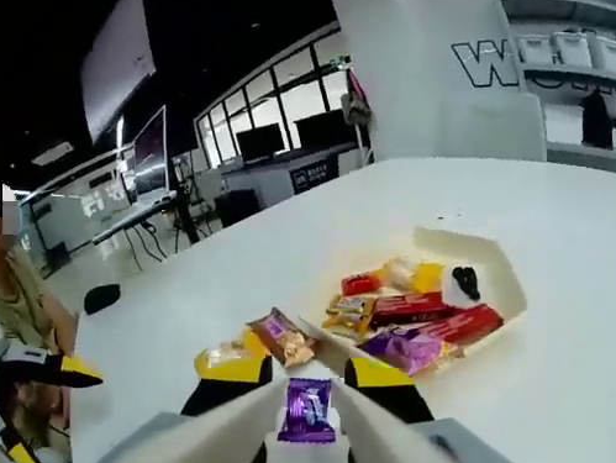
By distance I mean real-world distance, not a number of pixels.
Point (485, 80) is how far from point (293, 273)?
I'd say 2.47 metres.
I want the one farther from the camera, point (398, 117) or point (217, 101).
Probably point (217, 101).
Is point (400, 330) nearer to the camera than point (485, 80), or the other way round?
I'd say point (400, 330).
Kindly provide the distance between point (400, 330) and point (296, 42).
Just about 3.89 metres.
So how far away from us is point (445, 78) in this picture?
I'd say 1.84 metres.
Looking at this photo, what's the depth of point (293, 273)?
Somewhere near 0.36 metres.
